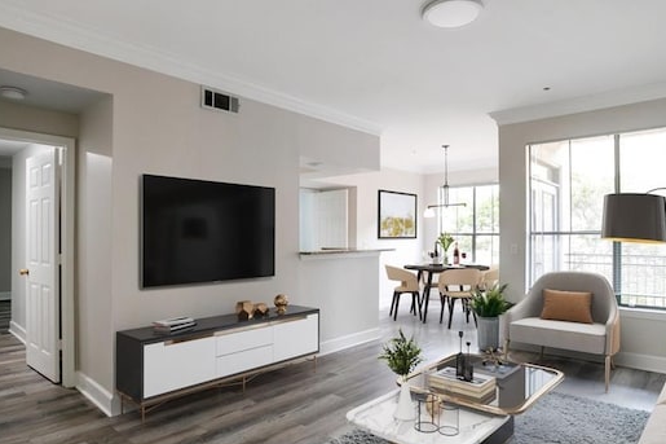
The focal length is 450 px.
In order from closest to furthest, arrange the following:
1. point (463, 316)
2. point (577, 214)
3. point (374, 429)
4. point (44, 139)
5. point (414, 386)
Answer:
point (374, 429) < point (414, 386) < point (44, 139) < point (577, 214) < point (463, 316)

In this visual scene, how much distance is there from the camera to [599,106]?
445 cm

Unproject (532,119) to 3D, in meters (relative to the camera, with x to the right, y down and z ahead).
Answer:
(2.19, -1.12, 4.91)

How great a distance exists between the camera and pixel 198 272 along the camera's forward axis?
372 cm

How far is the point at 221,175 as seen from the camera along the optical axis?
395 cm

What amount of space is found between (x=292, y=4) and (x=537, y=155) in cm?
342

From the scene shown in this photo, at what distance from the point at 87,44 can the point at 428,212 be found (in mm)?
6228

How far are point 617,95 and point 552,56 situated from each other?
1.32 m

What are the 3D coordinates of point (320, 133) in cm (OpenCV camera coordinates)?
(-14, -94, 488)

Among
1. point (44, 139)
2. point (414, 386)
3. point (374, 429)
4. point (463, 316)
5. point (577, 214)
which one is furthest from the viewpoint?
point (463, 316)

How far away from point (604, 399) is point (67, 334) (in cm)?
436

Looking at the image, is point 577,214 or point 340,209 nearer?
point 577,214

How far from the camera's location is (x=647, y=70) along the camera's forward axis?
3.77 m

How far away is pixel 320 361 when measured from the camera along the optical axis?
450cm

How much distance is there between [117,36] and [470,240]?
6860 mm

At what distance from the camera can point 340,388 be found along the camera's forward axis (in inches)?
146

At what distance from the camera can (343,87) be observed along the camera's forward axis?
13.8 ft

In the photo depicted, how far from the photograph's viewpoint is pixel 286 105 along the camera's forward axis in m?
4.50

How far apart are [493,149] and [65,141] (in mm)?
5889

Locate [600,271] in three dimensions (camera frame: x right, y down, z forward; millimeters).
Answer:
(2772, 510, 4565)

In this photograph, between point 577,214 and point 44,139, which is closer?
point 44,139

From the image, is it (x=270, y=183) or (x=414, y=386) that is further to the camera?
(x=270, y=183)

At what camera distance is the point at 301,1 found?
2728 millimetres
